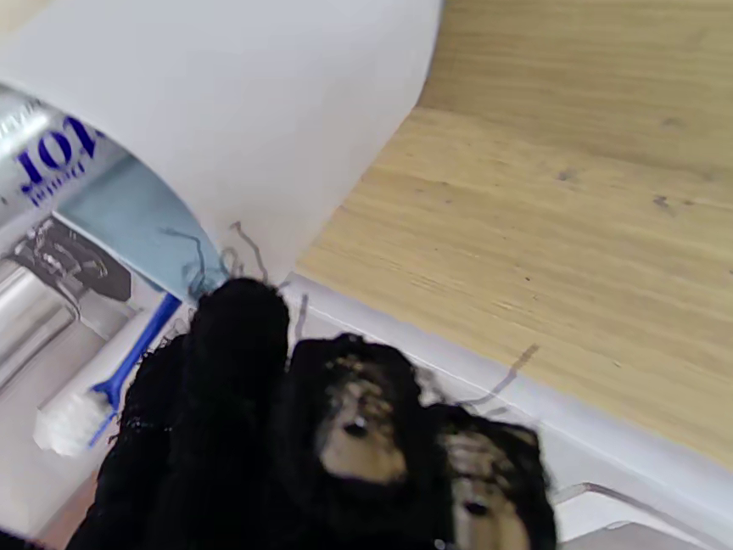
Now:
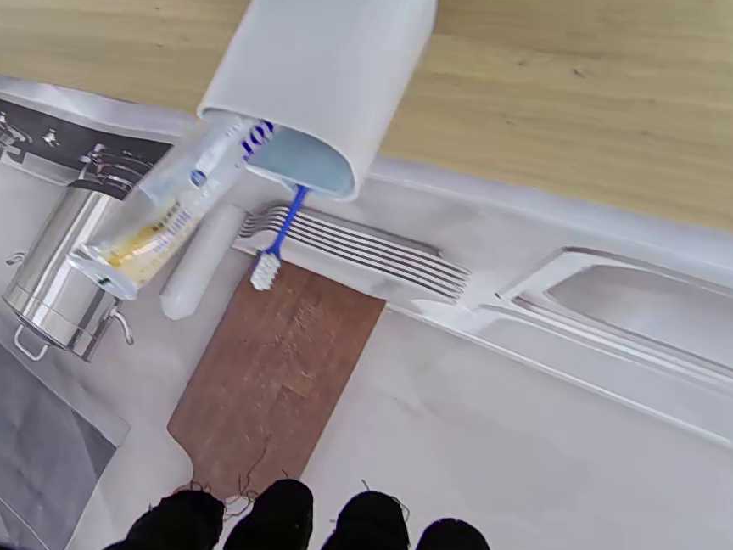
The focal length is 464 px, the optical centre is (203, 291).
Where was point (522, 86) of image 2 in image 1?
[558, 220]
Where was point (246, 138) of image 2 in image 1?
[31, 151]
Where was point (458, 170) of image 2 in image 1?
[444, 336]
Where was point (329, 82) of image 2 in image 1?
[198, 64]
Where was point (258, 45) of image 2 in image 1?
out of view
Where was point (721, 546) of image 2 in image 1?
out of view
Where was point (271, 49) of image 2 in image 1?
[114, 2]
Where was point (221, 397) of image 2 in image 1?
out of view
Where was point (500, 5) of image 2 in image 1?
[545, 54]
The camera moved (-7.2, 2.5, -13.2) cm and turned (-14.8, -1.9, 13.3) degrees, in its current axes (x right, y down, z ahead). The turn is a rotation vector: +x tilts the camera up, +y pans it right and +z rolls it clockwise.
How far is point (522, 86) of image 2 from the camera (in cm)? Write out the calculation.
Match in image 1: (558, 220)
Lens distortion: small
Without the rotation = (558, 220) rotated by (14.8, 1.9, -13.3) degrees = (578, -10)
Parallax in y = -10 − 86 = -96 px
Pixels from centre = -10 − 291 = -301 px
Depth = (focal length × move down − pixels from centre × move ahead) / parallax = (464 × 2.5 − (-301) × (-13.2)) / (-96) = (1160 − 3973.2) / (-96) = -2813.2 / (-96) = 29.3 cm
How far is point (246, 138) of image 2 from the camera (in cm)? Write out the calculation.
Match in image 1: (31, 151)
Lens distortion: small
Without the rotation = (31, 151) rotated by (14.8, 1.9, -13.3) degrees = (-14, 59)
Parallax in x = -14 − 246 = -260 px
Pixels from centre = -14 − 203 = -217 px
Depth = (focal length × move right − pixels from centre × move ahead) / parallax = (464 × (-7.2) − (-217) × (-13.2)) / (-260) = (-3340.8 − 2864.4) / (-260) = -6205.2 / (-260) = 23.9 cm
